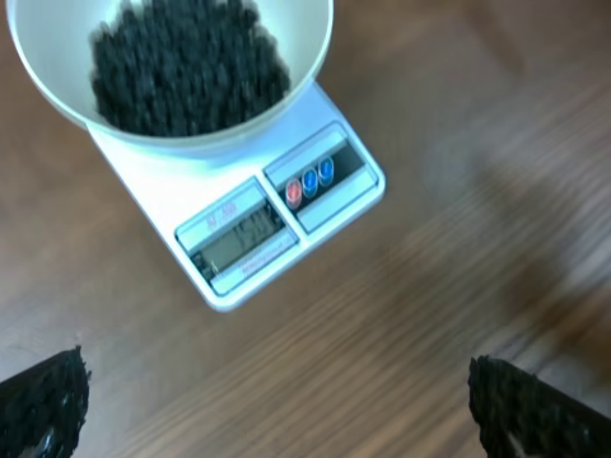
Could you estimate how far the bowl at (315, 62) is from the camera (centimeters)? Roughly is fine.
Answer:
21cm.
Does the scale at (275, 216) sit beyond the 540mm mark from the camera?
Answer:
Nope.
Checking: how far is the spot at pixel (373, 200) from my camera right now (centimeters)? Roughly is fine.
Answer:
31cm.
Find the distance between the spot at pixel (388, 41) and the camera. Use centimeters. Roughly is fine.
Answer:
34cm.
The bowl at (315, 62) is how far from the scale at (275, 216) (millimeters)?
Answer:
108mm.
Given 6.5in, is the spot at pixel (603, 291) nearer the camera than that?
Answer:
Nope.
